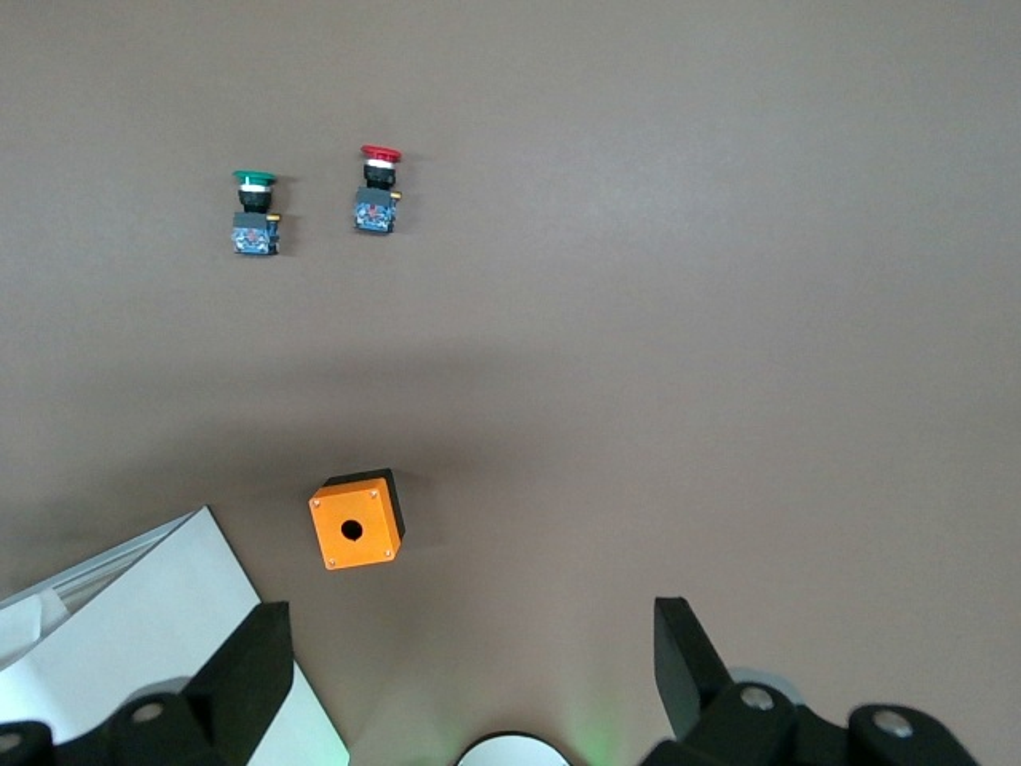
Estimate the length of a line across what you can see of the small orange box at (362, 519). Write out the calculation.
Actual size ≈ 8.3 cm
Endpoints: (316, 527), (399, 513)
Apparent size = sqrt((399 - 316)^2 + (527 - 513)^2) = 84 px
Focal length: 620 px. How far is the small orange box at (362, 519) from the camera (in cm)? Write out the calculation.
Distance = focal length * actual size / apparent size = 620 * 8.3 / 84 = 61.3 cm
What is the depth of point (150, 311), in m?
0.64
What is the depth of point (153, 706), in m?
0.10
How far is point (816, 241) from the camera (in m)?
0.61
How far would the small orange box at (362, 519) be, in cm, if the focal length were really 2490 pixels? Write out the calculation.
Distance = focal length * actual size / apparent size = 2490 * 8.3 / 84 = 246.0 cm
